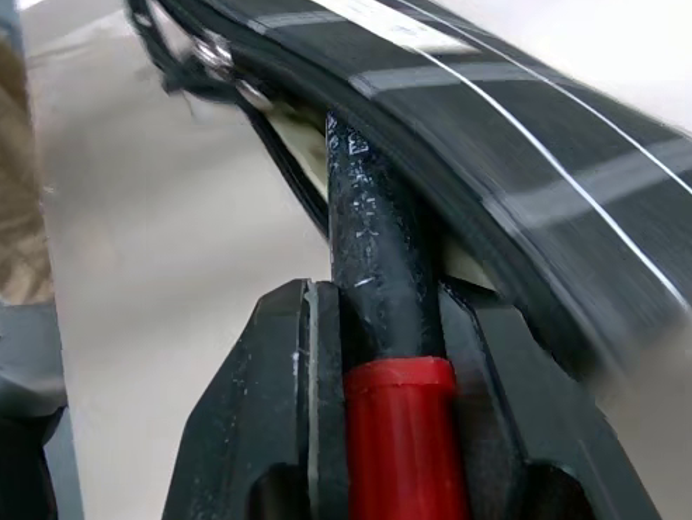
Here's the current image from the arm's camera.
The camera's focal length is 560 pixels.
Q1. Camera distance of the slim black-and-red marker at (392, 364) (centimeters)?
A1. Approximately 7.5 centimeters.

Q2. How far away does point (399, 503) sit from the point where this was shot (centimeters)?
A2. Around 6.6 centimeters.

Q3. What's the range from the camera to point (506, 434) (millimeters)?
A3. About 63 millimeters.

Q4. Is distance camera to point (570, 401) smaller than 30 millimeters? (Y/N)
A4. N.

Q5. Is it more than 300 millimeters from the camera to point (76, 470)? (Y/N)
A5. N.

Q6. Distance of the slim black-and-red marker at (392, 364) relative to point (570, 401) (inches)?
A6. Close to 0.9 inches.

